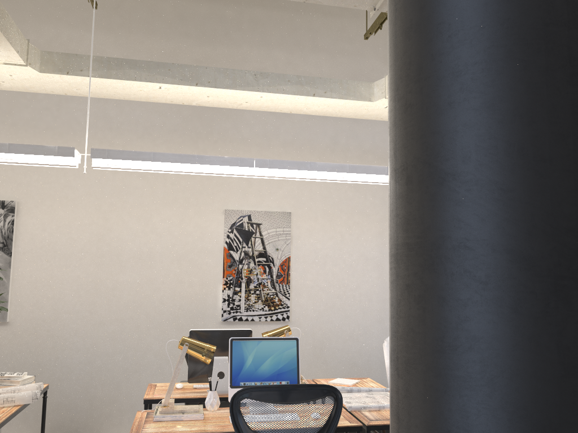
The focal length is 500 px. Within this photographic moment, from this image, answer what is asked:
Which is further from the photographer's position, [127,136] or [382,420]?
[127,136]

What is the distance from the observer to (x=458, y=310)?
1.04 meters

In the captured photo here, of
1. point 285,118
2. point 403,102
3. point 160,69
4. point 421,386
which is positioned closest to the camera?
point 421,386

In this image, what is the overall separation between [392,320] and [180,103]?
3550 millimetres

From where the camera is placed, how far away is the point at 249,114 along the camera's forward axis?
557cm

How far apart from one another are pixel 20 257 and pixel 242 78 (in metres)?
2.89

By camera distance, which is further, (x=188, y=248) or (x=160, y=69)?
(x=188, y=248)

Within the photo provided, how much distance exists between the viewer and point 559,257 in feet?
3.25

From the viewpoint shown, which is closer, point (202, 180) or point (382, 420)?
point (382, 420)

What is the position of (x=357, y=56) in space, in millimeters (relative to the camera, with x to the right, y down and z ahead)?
(801, -1982, 5894)

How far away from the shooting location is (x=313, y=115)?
571 cm

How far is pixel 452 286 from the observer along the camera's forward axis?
105 cm

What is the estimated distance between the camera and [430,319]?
1.08m

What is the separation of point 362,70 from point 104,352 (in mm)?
4205

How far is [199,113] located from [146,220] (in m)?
1.30

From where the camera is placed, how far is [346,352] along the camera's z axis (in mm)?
5516

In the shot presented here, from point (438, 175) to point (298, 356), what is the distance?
2560 millimetres

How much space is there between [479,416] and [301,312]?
14.8ft

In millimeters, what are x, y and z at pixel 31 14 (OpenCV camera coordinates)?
(-2673, -2178, 5203)

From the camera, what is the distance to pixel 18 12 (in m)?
5.18

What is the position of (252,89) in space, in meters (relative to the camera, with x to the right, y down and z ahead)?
(-0.30, -1.08, 4.02)

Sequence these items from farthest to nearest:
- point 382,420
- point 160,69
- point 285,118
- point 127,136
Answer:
1. point 285,118
2. point 127,136
3. point 160,69
4. point 382,420

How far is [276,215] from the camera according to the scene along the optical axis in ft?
17.9
